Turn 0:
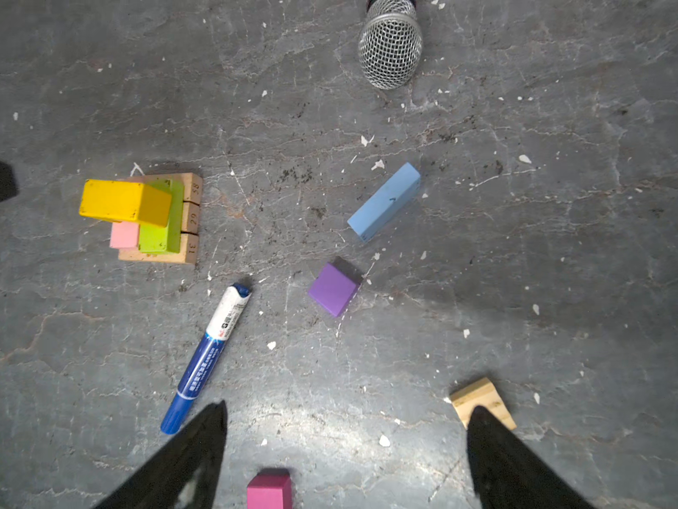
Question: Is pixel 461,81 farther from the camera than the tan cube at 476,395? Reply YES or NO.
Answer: YES

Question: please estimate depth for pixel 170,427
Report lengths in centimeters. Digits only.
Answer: 24.0

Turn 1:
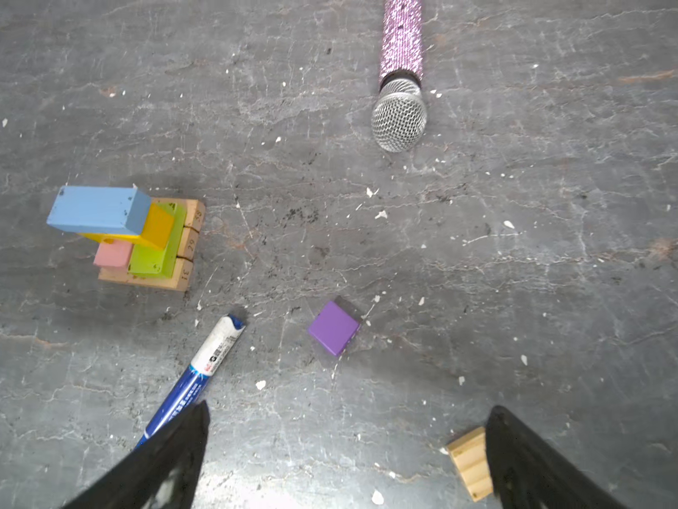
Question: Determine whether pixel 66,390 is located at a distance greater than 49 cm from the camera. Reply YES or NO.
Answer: NO

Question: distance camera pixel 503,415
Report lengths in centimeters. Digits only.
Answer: 8.7

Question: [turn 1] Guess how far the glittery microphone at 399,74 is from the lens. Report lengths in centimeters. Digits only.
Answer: 25.4

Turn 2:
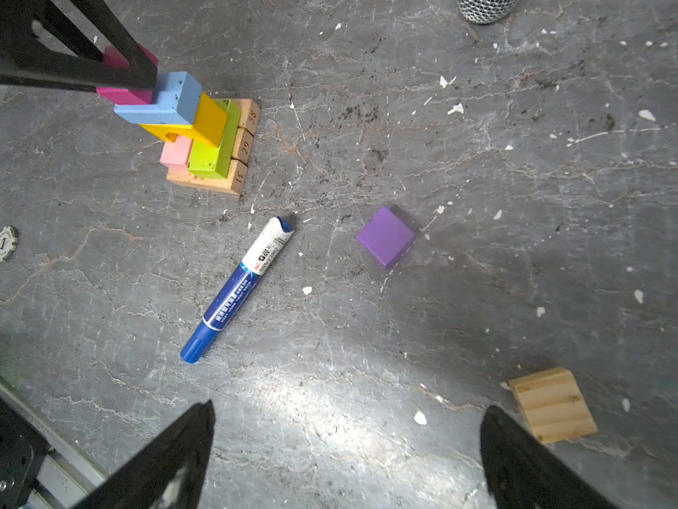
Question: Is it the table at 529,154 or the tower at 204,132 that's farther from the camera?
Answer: tower

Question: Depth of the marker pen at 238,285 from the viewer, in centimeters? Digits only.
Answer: 21.9

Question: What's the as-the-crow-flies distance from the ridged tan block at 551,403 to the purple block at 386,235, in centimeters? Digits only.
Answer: 12.8

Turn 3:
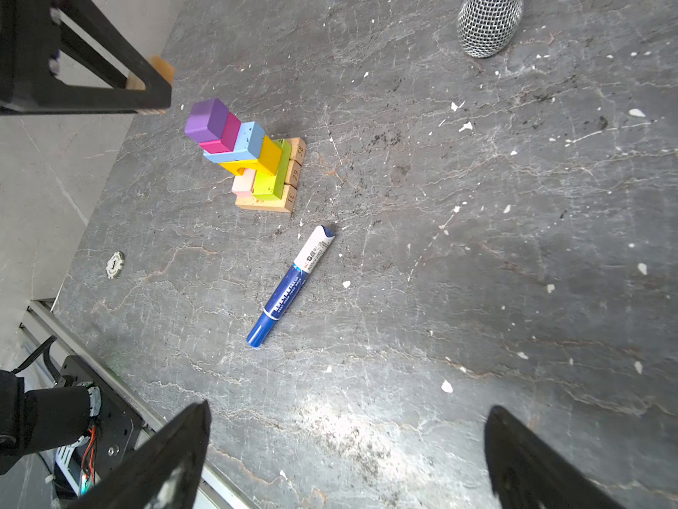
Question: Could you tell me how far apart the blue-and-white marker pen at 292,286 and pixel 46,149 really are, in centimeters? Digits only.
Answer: 59.0

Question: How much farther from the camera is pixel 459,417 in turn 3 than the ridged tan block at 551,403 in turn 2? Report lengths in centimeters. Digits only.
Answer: 4.7

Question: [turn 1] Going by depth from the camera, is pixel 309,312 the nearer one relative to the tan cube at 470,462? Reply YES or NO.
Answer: NO

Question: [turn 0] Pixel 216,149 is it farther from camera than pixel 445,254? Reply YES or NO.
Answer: YES

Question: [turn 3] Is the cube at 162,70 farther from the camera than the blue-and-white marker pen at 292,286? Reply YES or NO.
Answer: NO

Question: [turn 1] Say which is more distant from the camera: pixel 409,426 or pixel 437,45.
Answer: pixel 437,45

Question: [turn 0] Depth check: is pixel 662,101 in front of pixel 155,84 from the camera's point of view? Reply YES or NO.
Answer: YES

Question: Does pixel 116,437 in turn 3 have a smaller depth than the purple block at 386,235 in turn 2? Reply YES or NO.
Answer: NO

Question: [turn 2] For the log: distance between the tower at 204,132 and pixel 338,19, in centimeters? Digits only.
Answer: 15.5

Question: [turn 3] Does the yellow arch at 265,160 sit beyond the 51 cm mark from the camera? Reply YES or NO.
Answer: NO

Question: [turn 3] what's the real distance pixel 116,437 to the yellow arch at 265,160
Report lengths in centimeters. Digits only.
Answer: 35.0

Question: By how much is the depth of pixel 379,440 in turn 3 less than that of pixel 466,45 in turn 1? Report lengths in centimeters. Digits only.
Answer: 9.3

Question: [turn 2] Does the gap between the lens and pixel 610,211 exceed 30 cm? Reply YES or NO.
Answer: NO

